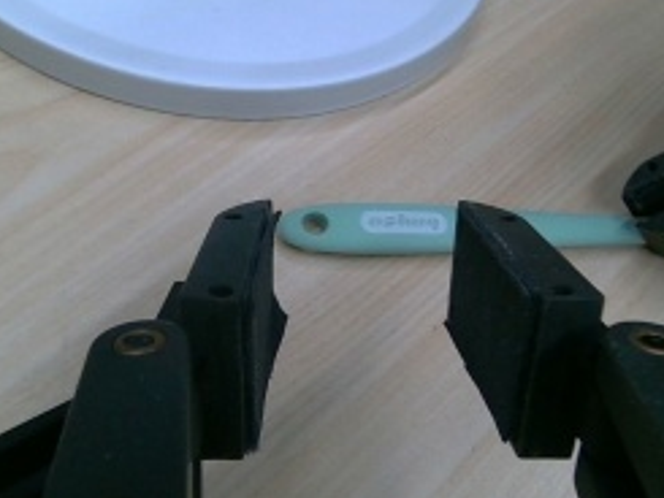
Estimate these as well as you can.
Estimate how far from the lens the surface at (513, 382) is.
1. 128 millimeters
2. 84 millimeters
2. 84 millimeters
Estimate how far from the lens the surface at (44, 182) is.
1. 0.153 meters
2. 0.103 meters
1. 0.153 meters
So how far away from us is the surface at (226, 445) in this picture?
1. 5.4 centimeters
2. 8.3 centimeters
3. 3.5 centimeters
2. 8.3 centimeters
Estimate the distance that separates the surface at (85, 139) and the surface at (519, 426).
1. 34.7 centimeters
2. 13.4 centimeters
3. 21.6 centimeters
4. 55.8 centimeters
2. 13.4 centimeters
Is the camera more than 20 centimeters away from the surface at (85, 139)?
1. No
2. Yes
1. No
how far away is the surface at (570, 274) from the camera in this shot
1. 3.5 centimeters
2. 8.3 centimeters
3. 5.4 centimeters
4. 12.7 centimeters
2. 8.3 centimeters
